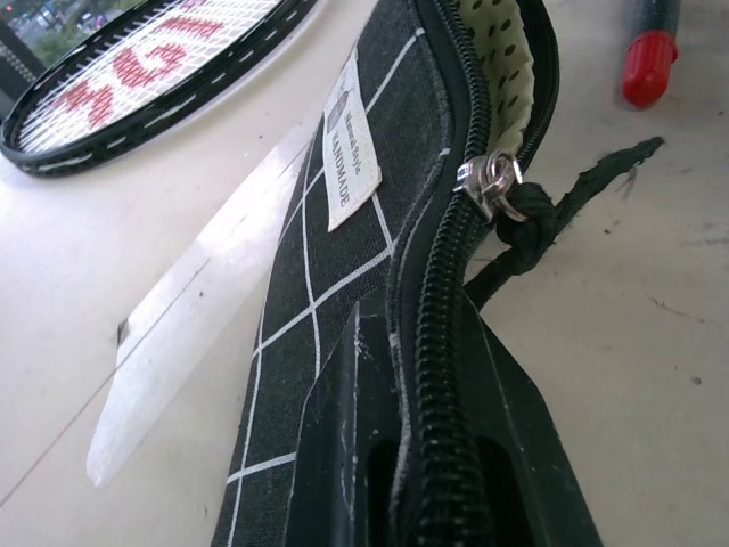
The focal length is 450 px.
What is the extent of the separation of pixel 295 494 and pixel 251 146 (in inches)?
9.90

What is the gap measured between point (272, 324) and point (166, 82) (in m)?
0.277

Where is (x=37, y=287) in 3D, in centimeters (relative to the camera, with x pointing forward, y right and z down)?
(26.7, -19.8, 0.7)

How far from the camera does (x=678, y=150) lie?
0.158 m

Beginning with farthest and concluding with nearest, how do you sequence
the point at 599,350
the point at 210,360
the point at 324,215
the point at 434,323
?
the point at 210,360 > the point at 324,215 > the point at 599,350 > the point at 434,323

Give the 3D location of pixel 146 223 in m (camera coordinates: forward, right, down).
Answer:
(0.265, -0.130, -0.031)

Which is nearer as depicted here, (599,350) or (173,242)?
(599,350)

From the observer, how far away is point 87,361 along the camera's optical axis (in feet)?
0.684

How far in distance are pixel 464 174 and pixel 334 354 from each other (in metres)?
0.037

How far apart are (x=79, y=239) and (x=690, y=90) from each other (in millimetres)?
334

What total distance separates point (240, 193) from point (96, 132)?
151 millimetres

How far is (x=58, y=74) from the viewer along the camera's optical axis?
0.422 m

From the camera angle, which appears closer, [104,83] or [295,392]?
[295,392]

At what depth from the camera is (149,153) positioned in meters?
0.320

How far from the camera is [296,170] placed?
243 millimetres

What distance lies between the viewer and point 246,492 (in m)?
0.133

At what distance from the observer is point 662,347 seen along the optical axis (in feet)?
0.390

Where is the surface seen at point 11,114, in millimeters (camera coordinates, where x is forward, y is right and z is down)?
(409, -326, -149)

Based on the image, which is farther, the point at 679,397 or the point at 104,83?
the point at 104,83

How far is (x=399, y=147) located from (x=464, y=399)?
71mm

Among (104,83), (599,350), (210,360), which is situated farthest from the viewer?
(104,83)

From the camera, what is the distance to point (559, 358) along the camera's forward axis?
125 mm

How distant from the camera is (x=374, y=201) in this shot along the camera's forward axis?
0.394 ft
